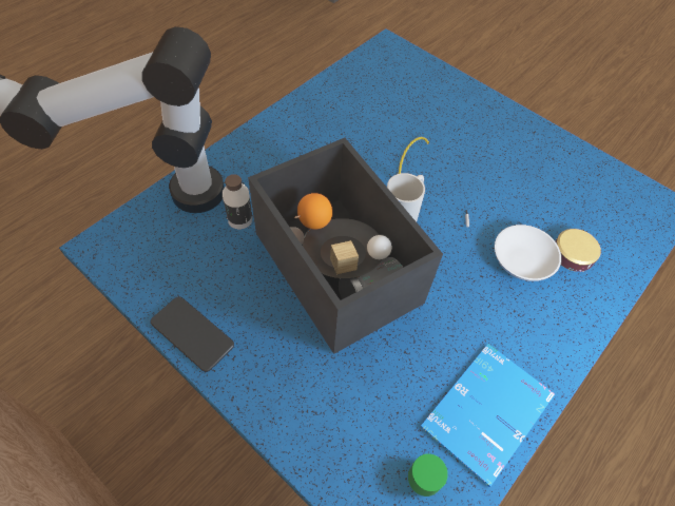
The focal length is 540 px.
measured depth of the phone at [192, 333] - 0.954 metres
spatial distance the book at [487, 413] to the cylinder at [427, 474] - 0.159 metres
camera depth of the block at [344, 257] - 0.910 metres
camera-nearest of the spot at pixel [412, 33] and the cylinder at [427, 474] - the cylinder at [427, 474]
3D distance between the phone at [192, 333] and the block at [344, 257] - 0.302 metres
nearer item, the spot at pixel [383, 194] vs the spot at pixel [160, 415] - the spot at pixel [383, 194]
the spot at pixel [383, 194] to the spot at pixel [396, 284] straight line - 0.174 metres
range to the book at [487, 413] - 0.896 metres
